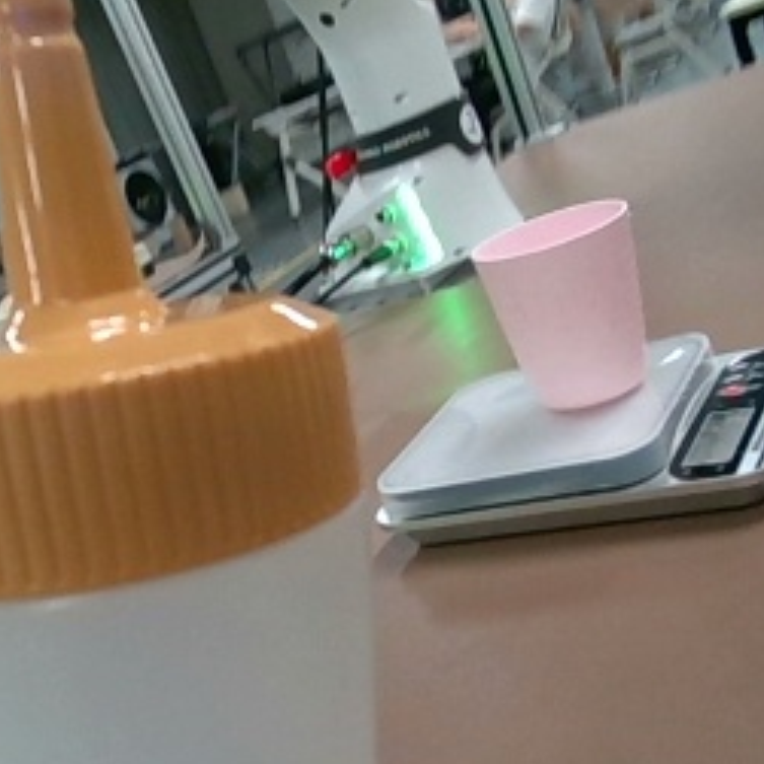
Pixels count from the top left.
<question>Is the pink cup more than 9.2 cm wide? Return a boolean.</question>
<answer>false</answer>
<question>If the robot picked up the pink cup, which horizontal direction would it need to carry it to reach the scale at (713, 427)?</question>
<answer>right</answer>
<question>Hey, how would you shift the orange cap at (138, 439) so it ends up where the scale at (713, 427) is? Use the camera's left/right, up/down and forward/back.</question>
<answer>19.4 cm to the right, 4.2 cm up and 43.8 cm forward</answer>
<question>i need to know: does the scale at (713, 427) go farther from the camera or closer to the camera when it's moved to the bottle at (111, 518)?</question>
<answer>closer</answer>
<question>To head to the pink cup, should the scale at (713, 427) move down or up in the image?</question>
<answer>up</answer>
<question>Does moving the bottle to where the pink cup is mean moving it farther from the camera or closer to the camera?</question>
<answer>farther</answer>
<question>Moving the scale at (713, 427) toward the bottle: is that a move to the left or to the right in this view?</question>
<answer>left</answer>
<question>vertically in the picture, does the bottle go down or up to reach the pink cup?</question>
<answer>up</answer>
